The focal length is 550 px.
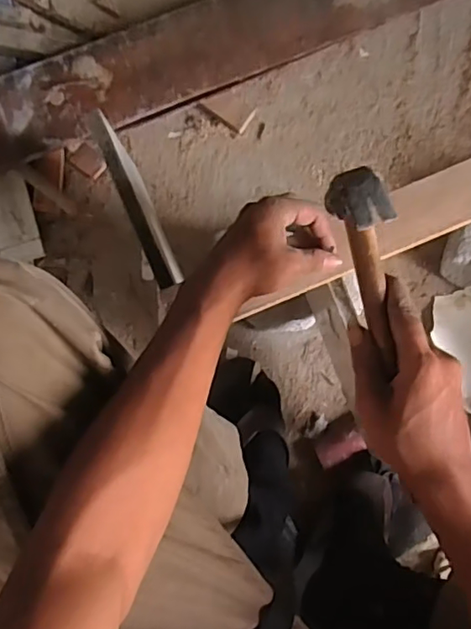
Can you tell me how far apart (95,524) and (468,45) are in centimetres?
81.1

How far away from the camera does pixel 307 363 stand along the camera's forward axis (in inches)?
29.61

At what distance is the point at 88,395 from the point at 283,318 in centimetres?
38.1

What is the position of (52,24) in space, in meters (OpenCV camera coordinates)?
(-0.253, -0.390, 0.834)

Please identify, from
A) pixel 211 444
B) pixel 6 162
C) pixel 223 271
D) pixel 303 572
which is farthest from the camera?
pixel 6 162

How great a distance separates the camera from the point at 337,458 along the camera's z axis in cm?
69.0

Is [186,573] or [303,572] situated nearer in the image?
[186,573]

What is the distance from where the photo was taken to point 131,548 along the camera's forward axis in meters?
0.307

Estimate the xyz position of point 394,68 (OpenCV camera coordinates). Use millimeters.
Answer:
(218, -327, 811)

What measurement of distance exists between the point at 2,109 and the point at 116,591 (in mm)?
662

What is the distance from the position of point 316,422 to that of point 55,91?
0.547 metres

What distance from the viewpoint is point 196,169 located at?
0.798 meters

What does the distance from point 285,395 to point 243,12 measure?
1.642ft

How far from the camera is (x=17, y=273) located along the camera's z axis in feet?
1.221

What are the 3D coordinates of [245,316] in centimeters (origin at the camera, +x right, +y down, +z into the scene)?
(1.0, 0.6, 52.8)

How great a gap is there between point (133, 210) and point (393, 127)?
41.6 centimetres

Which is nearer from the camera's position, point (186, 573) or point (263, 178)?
point (186, 573)

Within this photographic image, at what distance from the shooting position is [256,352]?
2.444 feet

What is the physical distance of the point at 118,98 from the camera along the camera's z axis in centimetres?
75.8

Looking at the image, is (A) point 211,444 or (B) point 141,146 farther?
(B) point 141,146

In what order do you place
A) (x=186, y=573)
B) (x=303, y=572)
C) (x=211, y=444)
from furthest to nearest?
1. (x=303, y=572)
2. (x=211, y=444)
3. (x=186, y=573)

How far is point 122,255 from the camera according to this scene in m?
0.794

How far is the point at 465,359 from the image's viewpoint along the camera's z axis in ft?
2.390
